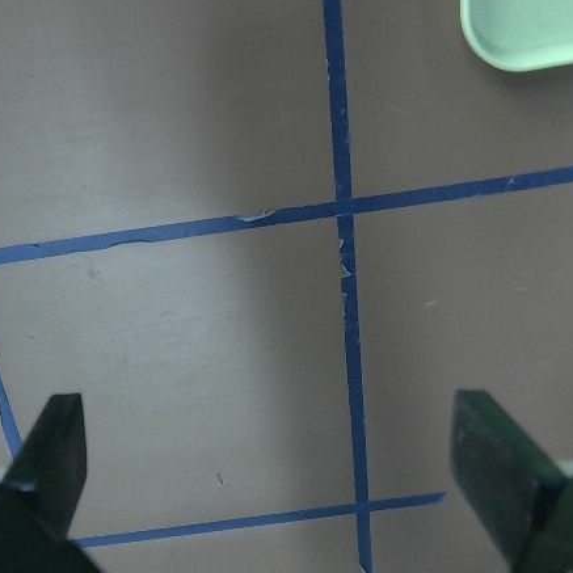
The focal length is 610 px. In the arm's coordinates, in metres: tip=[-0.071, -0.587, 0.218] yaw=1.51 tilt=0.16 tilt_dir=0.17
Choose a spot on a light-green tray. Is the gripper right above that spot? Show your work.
Light-green tray: pixel (543, 5)
Going straight down, the gripper lands at: (235, 189)
Gap right in the image: about 0.167 m
Gap up in the image: about 0.097 m
Image right, in the arm's axes = (cos(yaw), sin(yaw)) = (cos(1.51), sin(1.51)) = (0.061, 0.998)
Image up, in the arm's axes = (-sin(yaw), cos(yaw)) = (-0.998, 0.061)
Move = gap right * image right + gap up * image up = 0.167 * (0.061, 0.998) + 0.097 * (-0.998, 0.061) = (-0.087, 0.173) m
New position = tip + move = (-0.071, -0.587) + (-0.087, 0.173) = (-0.158, -0.414) m
Distance to move = sqrt((-0.087)^2 + 0.173^2) = 0.194 m
Lined up (within 0.02 m)? 0.194 >= 0.02, so no
